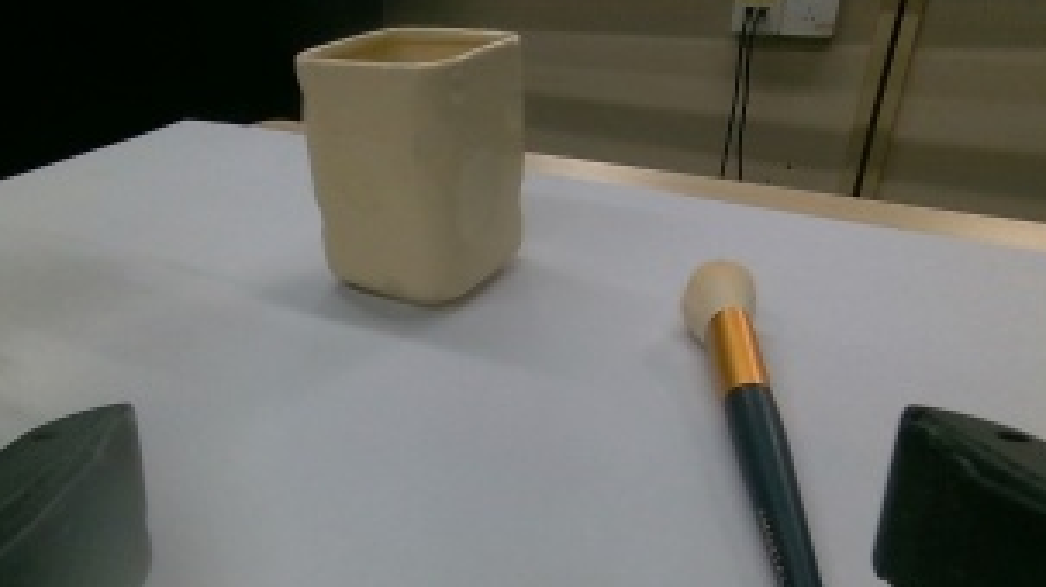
| the cup breadth | 96 mm |
| the cup z-depth | 308 mm |
| real length of the cup | 137 mm |
